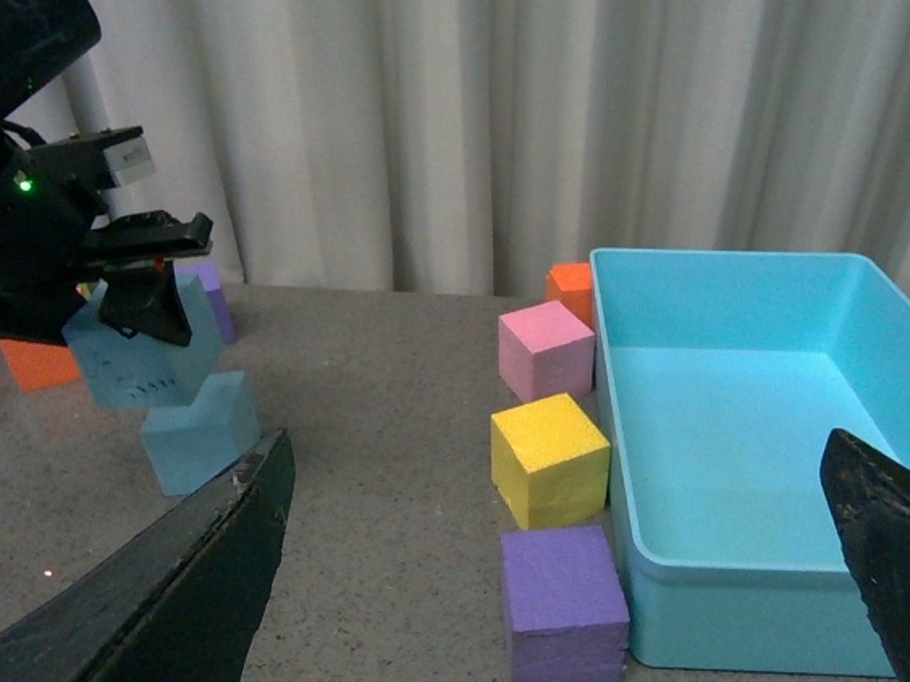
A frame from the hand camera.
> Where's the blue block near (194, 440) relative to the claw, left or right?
Left.
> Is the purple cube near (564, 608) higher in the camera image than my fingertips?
No.
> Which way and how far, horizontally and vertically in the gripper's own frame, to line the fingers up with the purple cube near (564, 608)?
You'd move 2.8 cm to the right and 22.1 cm down.
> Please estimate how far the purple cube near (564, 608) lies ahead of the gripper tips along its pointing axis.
Still 12.3 cm.
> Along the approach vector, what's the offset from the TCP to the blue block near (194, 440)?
Approx. 24.7 cm.
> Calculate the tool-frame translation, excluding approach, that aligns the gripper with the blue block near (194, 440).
The alignment correction needed for the blue block near (194, 440) in the tool frame is 20.7 cm to the left and 22.4 cm down.
